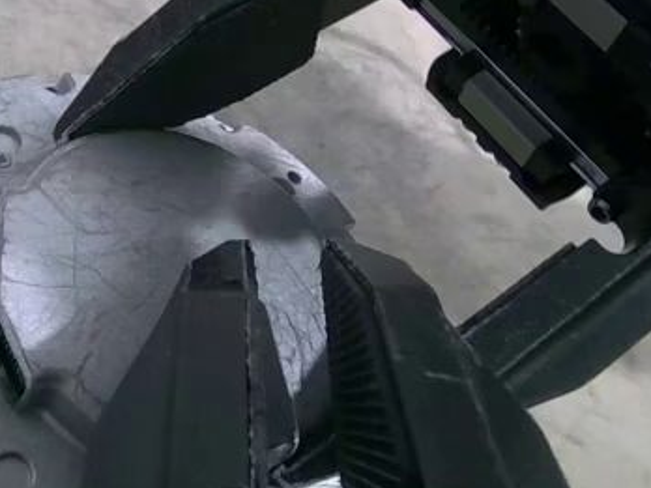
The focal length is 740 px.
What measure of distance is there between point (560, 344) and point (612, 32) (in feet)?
0.156

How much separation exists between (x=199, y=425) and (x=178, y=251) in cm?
5.3

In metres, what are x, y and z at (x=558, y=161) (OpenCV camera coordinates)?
(0.040, -0.015, 0.136)

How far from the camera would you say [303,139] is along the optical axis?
21.2cm

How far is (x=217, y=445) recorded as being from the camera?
6.2 cm

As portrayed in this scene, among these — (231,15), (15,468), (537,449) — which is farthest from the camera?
(231,15)

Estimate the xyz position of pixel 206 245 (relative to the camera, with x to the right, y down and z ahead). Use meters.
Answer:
(-0.019, 0.000, 0.115)

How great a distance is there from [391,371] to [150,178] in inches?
2.49

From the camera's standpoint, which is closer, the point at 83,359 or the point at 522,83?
the point at 83,359

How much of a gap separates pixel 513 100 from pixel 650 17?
0.033m

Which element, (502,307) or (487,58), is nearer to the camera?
(502,307)

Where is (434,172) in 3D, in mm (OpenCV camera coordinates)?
(32, -22, 233)

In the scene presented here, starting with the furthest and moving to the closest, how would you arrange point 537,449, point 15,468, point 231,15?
point 231,15
point 15,468
point 537,449

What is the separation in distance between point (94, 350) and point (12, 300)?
0.044 feet

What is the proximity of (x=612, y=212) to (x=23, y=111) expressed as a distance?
0.105m

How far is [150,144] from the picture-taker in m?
0.123

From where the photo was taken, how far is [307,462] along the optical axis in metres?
0.101

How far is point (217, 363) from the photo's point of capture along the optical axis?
7.0 centimetres

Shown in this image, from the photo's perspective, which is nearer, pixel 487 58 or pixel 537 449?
pixel 537 449

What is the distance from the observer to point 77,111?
0.119 m

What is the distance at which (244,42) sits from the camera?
122mm

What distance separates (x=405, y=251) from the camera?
20.5 centimetres

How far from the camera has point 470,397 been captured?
69 mm
